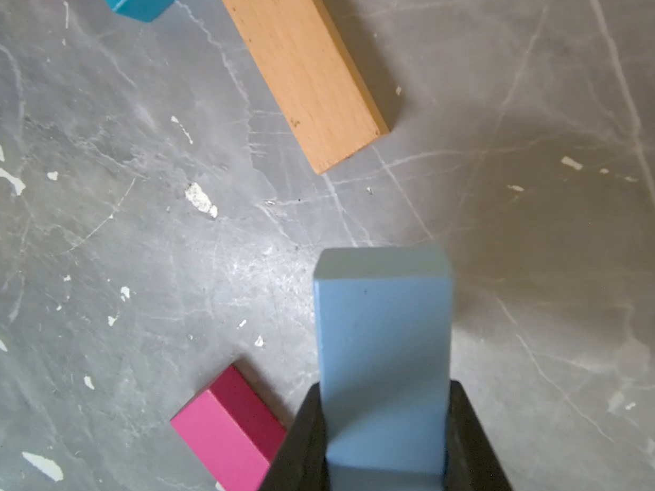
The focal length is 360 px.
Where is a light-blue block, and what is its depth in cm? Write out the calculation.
Pixel: (383, 291)
Edges: (320, 382), (449, 379)
Span in the image = √((449 − 320)² + (382 − 379)²) = 129 px
True span ≈ 2.9 cm
Distance = focal length × true span ÷ span in the image = 360 × 2.9 ÷ 129 = 8.1 cm
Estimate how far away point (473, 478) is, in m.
0.064
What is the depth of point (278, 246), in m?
0.138
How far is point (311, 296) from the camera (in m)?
0.139
